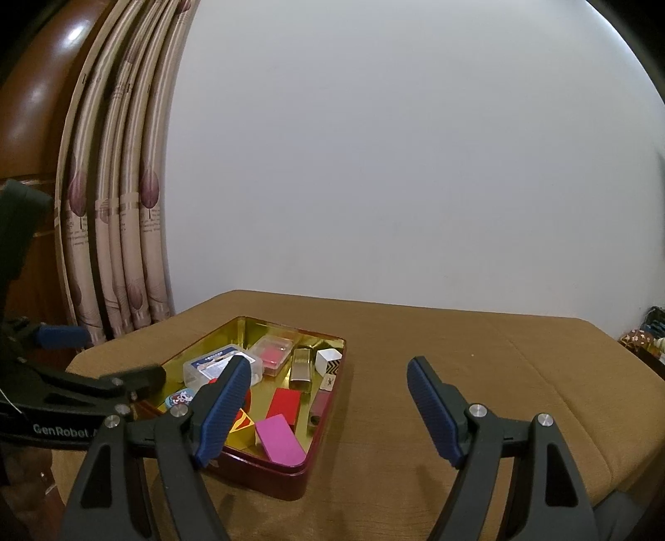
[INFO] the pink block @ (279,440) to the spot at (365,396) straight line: 0.147 m.
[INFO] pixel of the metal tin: (296,480)
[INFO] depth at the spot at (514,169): 0.501 m.
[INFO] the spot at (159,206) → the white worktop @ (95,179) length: Not in view.
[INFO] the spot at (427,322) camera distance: 0.556 m.
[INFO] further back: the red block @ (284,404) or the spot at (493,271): The spot at (493,271).
